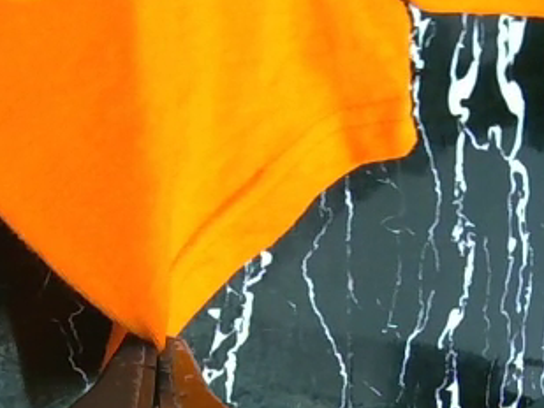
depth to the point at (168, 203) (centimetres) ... 18.7
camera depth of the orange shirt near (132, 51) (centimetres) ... 17.8
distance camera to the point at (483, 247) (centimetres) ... 33.5
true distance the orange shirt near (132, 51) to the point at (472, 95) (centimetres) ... 18.0
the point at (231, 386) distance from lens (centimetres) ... 22.2
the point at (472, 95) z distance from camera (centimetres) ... 31.2
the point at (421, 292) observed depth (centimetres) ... 30.0
